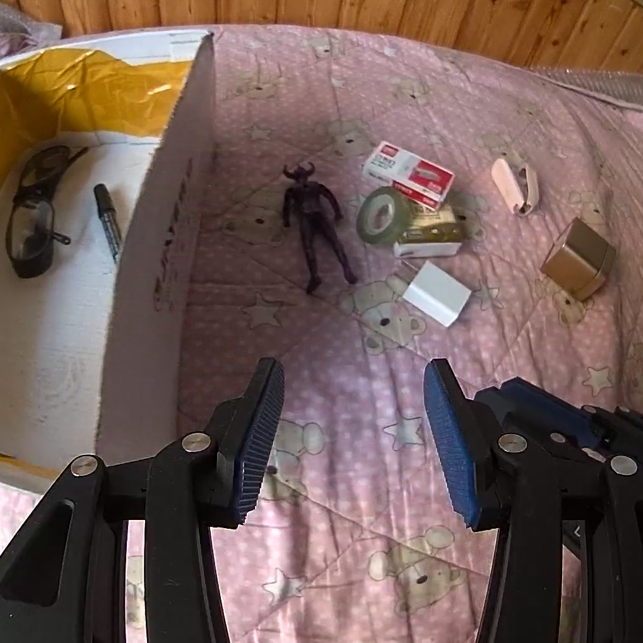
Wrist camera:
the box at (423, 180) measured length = 69 millimetres
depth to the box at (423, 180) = 299 millimetres
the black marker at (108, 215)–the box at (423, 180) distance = 255 millimetres
